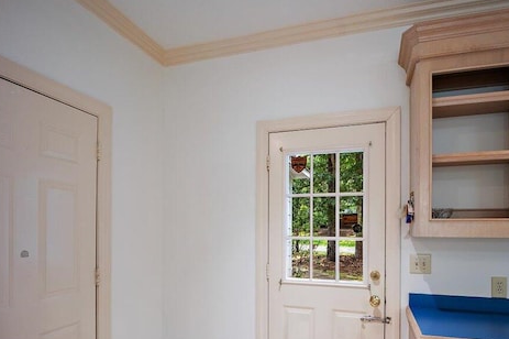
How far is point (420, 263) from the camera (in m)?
1.912
